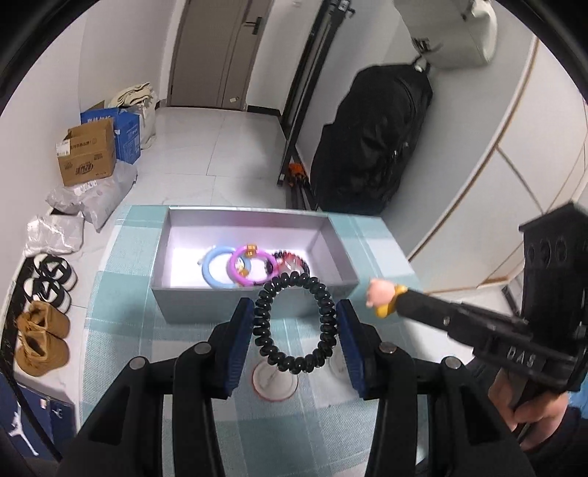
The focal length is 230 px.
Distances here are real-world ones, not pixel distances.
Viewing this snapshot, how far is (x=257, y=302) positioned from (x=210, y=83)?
244.5 cm

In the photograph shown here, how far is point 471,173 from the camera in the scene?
324mm

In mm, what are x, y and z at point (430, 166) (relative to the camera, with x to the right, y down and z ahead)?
(311, -191, 419)

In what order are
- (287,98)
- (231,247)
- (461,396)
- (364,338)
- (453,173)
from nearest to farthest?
(461,396), (364,338), (231,247), (453,173), (287,98)

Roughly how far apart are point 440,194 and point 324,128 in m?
0.41

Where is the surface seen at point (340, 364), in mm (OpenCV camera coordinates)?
(48, 115, 205)

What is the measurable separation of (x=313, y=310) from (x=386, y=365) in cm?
16.0

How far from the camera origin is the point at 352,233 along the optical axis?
1.165 feet

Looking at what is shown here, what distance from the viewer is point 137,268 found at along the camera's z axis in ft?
0.68

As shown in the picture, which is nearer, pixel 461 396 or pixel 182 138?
pixel 461 396

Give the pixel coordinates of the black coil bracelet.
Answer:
(294, 323)

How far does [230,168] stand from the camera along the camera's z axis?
1.17 metres

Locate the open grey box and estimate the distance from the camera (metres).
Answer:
[191, 304], 0.166 metres

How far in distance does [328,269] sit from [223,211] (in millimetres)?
132

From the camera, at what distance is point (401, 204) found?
1.718 ft

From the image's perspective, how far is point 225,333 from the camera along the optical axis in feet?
0.29

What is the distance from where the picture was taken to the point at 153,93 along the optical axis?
3.074ft

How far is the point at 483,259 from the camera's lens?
2.149 feet

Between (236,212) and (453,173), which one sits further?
(453,173)
